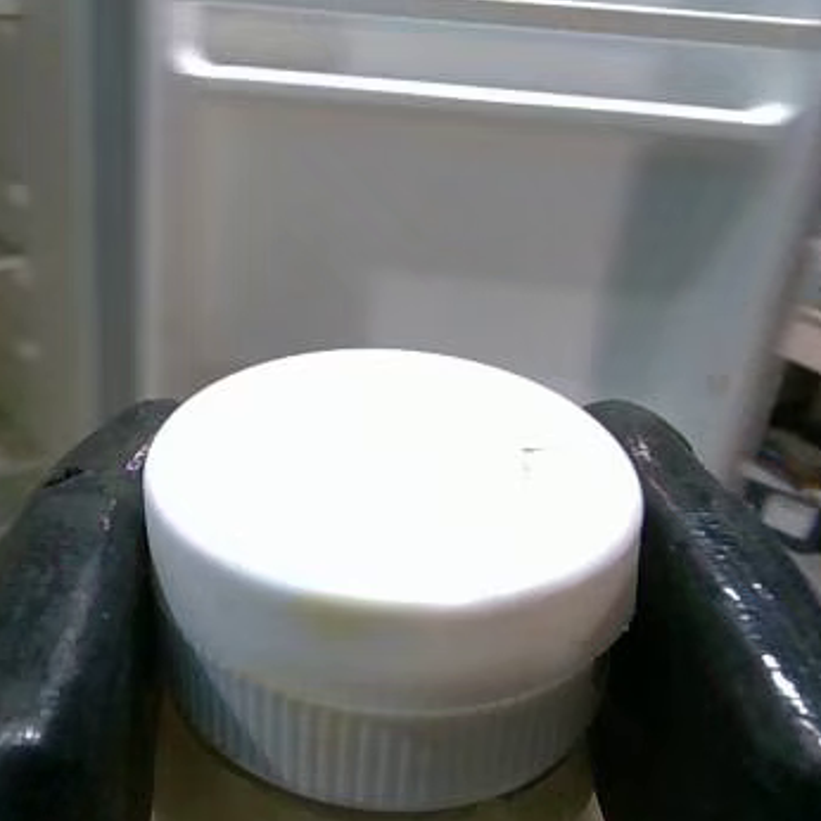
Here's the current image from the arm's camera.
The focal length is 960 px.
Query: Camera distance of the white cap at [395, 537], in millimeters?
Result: 63
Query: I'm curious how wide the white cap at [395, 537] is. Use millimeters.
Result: 33
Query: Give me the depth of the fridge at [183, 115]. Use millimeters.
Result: 512
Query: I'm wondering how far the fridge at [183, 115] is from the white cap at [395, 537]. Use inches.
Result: 19.0
